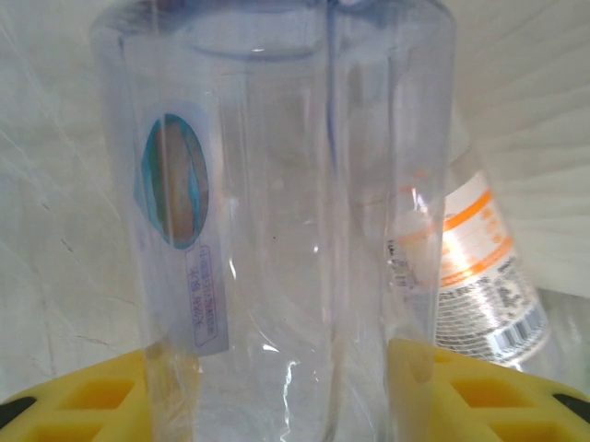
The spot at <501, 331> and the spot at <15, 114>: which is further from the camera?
Given the spot at <501, 331> and the spot at <15, 114>, the farther one from the lens is the spot at <501, 331>.
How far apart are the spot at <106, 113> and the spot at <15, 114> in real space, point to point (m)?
The real-world distance between the spot at <106, 113> and the spot at <15, 114> is approximately 0.028 m.
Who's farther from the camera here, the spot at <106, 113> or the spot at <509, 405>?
In this photo, of the spot at <106, 113> and the spot at <509, 405>, the more distant one is the spot at <106, 113>.
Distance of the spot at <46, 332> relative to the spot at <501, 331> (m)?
The real-world distance between the spot at <501, 331> and the spot at <46, 332> is approximately 0.175 m.
